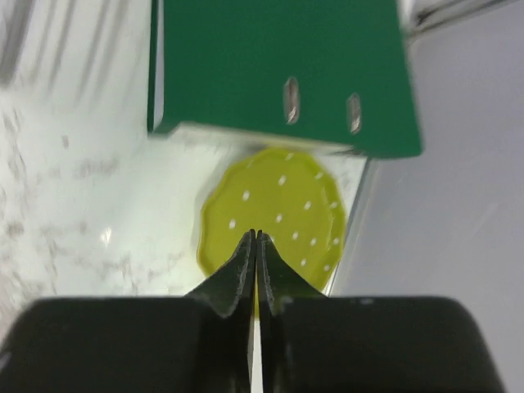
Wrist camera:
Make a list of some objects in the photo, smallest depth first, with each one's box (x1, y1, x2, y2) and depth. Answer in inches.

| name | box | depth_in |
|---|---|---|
| green binder | [147, 0, 422, 158] | 13.1 |
| yellow plate | [198, 148, 346, 291] | 15.0 |

